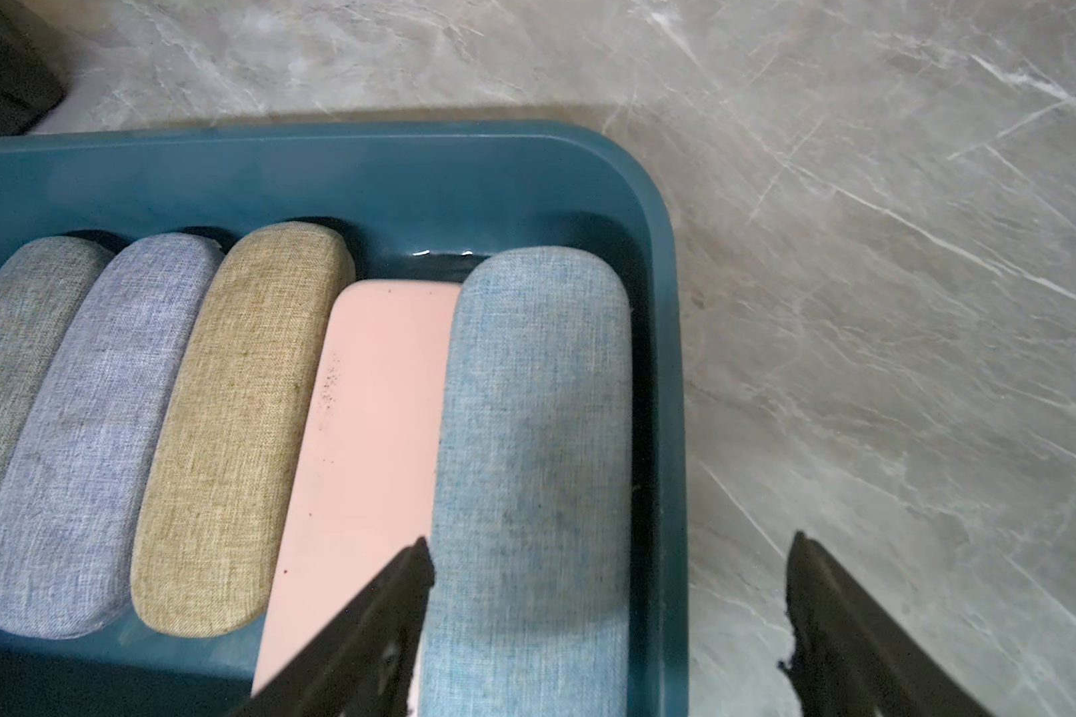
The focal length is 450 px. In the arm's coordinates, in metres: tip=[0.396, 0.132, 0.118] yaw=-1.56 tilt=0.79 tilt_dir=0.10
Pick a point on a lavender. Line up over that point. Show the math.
Lavender: pixel (100, 429)
Where the gripper would land: (612, 548)
Gap right in the image: about -0.213 m
Gap up in the image: about 0.033 m
Image right, in the arm's axes = (cos(yaw), sin(yaw)) = (cos(-1.56), sin(-1.56)) = (0.011, -1.000)
Image up, in the arm's axes = (-sin(yaw), cos(yaw)) = (1.000, 0.011)
Move = gap right * image right + gap up * image up = -0.213 * (0.011, -1.000) + 0.033 * (1.000, 0.011) = (0.031, 0.213) m
Goal = tip + move = (0.396, 0.132) + (0.031, 0.213) = (0.427, 0.345) m
Distance to move = sqrt(0.031^2 + 0.213^2) = 0.215 m
Lined up before the move (within 0.02 m)? 0.215 >= 0.02, so no
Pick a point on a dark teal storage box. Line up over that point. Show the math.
Dark teal storage box: pixel (447, 166)
Where the gripper would land: (612, 548)
Gap right in the image: about -0.068 m
Gap up in the image: about 0.129 m
Image right, in the arm's axes = (cos(yaw), sin(yaw)) = (cos(-1.56), sin(-1.56)) = (0.011, -1.000)
Image up, in the arm's axes = (-sin(yaw), cos(yaw)) = (1.000, 0.011)
Move = gap right * image right + gap up * image up = -0.068 * (0.011, -1.000) + 0.129 * (1.000, 0.011) = (0.128, 0.069) m
Goal = tip + move = (0.396, 0.132) + (0.128, 0.069) = (0.524, 0.201) m
Distance to move = sqrt(0.128^2 + 0.069^2) = 0.145 m
Lined up before the move (within 0.02 m)? 0.145 >= 0.02, so no
